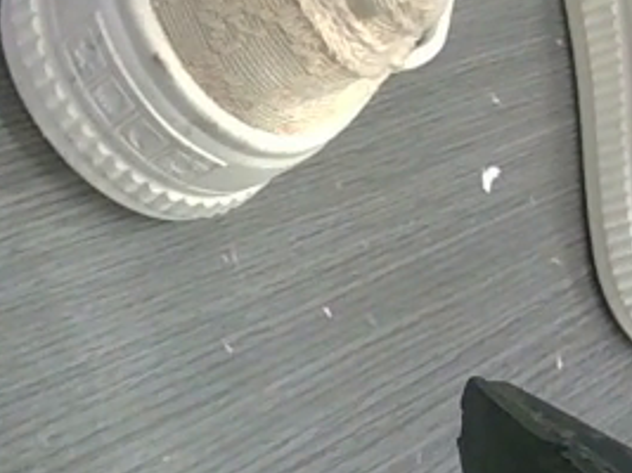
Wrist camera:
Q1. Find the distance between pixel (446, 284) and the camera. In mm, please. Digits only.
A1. 311

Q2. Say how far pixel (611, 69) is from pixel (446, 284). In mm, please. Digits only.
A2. 110

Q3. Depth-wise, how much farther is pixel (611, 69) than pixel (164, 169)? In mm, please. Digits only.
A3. 150

